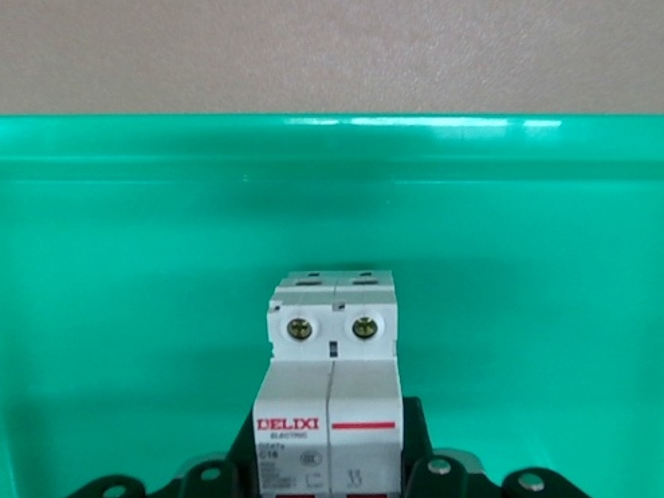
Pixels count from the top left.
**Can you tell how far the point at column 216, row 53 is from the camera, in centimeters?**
18.4

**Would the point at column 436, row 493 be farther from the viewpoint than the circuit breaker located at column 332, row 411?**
Nope

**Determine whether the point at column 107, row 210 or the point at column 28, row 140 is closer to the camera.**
point at column 28, row 140

